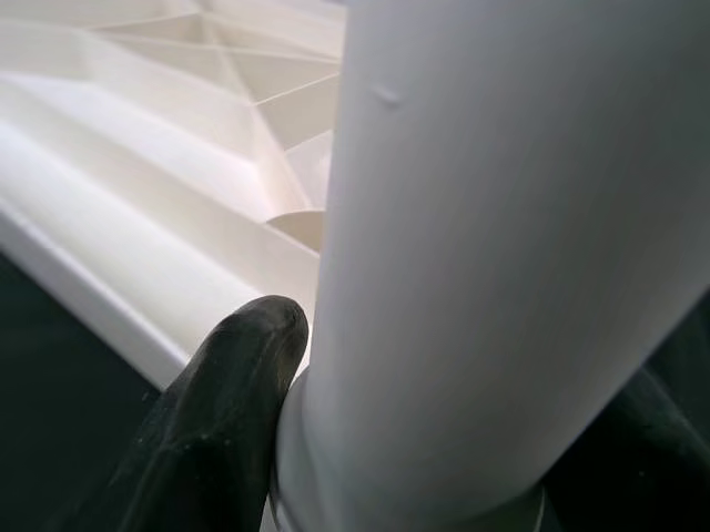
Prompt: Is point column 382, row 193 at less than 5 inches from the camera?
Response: Yes.

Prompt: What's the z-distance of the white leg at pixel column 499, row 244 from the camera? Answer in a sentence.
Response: The camera's distance to the white leg at pixel column 499, row 244 comes out to 1.9 inches.

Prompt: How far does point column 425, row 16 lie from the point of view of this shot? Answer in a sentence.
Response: Measured from the camera, point column 425, row 16 is 1.8 inches away.

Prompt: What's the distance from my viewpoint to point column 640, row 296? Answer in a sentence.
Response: Point column 640, row 296 has a depth from the camera of 2.0 inches.

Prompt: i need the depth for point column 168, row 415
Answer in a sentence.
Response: Point column 168, row 415 appears at a camera distance of 2.3 inches.

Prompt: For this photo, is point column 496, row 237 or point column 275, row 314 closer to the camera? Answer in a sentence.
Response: In the comparison between point column 496, row 237 and point column 275, row 314, the closer to the camera is point column 496, row 237.

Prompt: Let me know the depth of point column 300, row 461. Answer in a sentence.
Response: In camera coordinates, point column 300, row 461 has a depth of 2.6 inches.

